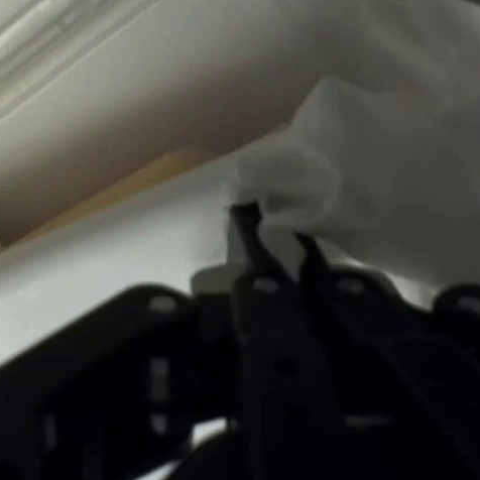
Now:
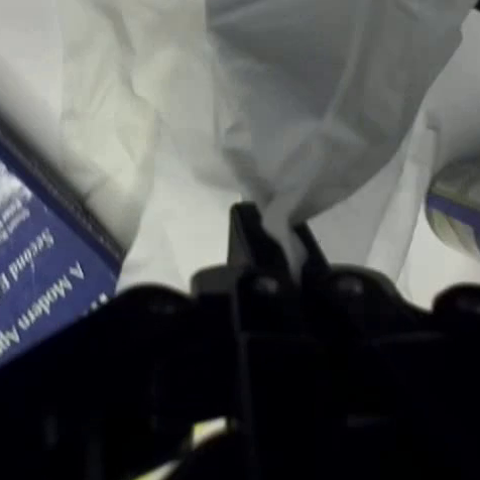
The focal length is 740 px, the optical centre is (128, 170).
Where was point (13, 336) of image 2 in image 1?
out of view
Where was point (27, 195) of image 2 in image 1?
out of view
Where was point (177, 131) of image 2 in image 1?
out of view
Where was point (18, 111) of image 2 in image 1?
out of view
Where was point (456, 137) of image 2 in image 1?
out of view
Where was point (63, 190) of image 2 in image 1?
out of view
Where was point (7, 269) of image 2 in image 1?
out of view
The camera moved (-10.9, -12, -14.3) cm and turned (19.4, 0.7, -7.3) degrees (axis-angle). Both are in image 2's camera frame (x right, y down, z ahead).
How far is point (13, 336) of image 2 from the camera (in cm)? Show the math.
In image 1: out of view, so can't triangulate
Estimated depth: about 38.7 cm
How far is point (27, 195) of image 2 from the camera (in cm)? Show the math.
In image 1: out of view, so can't triangulate
Estimated depth: about 38.2 cm
